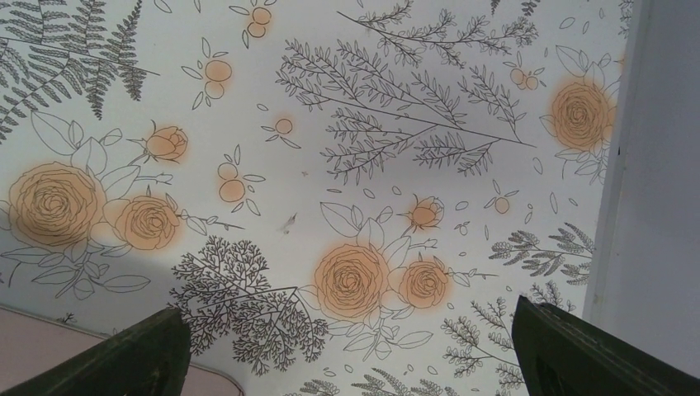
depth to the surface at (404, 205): 196 mm
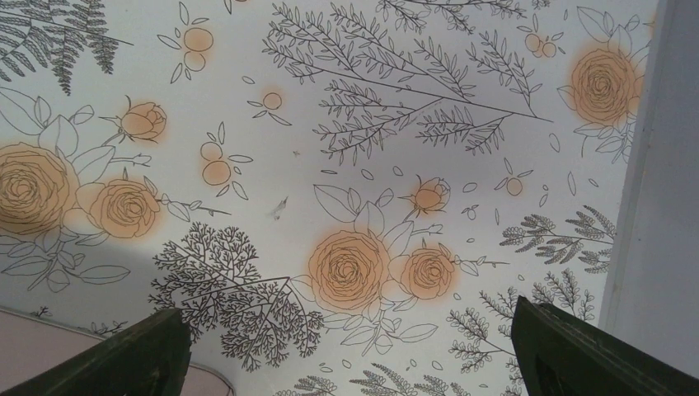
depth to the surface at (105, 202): 156 mm
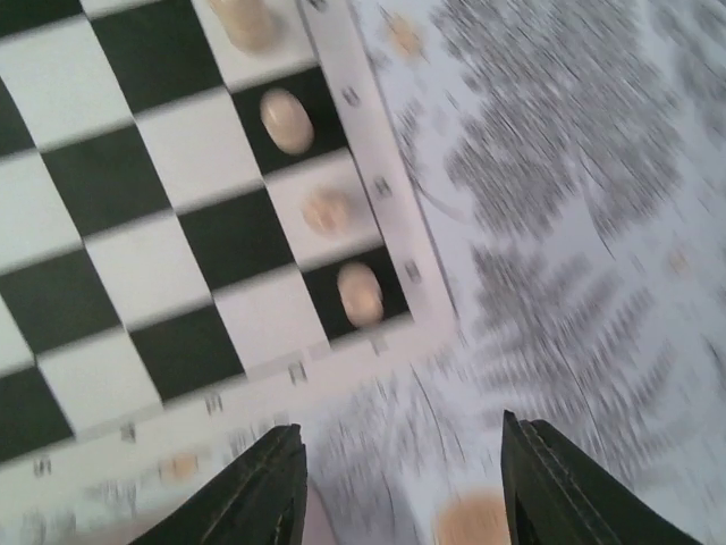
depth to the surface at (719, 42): 200 mm
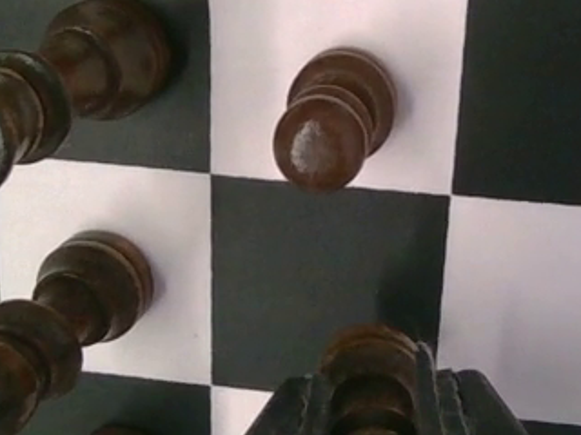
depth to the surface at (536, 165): 112 mm
